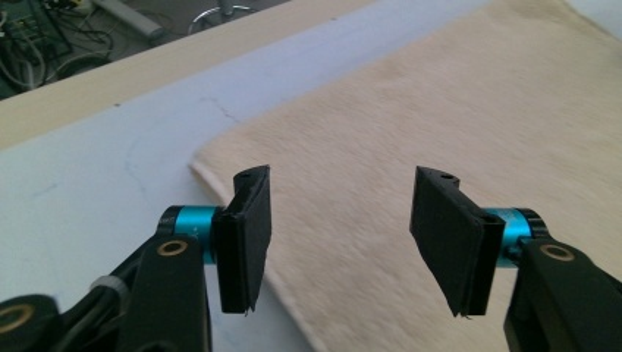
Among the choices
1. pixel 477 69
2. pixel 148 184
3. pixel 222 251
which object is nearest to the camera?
pixel 222 251

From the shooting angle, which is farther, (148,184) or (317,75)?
(317,75)

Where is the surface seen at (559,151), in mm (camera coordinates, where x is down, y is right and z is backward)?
(-16, 167, -212)

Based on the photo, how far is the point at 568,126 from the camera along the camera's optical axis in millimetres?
226

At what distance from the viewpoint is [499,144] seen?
21.4 centimetres

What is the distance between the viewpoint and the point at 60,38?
1194 mm

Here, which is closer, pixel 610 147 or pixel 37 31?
pixel 610 147

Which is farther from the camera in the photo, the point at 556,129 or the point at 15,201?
the point at 556,129

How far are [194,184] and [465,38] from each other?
0.864 feet

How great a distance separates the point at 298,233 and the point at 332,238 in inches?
0.72

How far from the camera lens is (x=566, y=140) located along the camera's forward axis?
0.717ft

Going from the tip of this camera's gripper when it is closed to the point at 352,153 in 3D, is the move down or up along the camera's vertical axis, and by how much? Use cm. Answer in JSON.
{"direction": "up", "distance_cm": 2.2}

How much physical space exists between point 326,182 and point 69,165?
0.518 ft

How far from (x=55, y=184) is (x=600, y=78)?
40.6cm

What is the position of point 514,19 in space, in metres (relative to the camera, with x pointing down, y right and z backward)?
(-0.153, 0.199, -0.309)

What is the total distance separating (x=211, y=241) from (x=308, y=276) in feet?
0.306

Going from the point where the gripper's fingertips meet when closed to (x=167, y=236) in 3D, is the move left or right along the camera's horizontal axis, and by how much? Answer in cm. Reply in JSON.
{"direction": "left", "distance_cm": 4.2}

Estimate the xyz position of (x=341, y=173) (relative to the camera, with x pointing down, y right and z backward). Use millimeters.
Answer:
(-1, 18, -196)

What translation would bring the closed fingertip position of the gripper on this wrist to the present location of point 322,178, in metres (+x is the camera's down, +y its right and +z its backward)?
(-0.006, -0.003, -0.080)

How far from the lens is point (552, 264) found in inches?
2.47

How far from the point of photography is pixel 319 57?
261mm

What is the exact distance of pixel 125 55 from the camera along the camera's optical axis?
1.222 metres

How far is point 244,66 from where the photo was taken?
0.825 ft

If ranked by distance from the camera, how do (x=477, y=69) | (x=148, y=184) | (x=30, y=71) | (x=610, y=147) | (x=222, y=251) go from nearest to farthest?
(x=222, y=251)
(x=148, y=184)
(x=610, y=147)
(x=477, y=69)
(x=30, y=71)

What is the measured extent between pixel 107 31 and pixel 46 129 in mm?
1391

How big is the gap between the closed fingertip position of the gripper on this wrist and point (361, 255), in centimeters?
6.6

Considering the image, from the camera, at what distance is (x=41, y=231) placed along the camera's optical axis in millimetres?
169
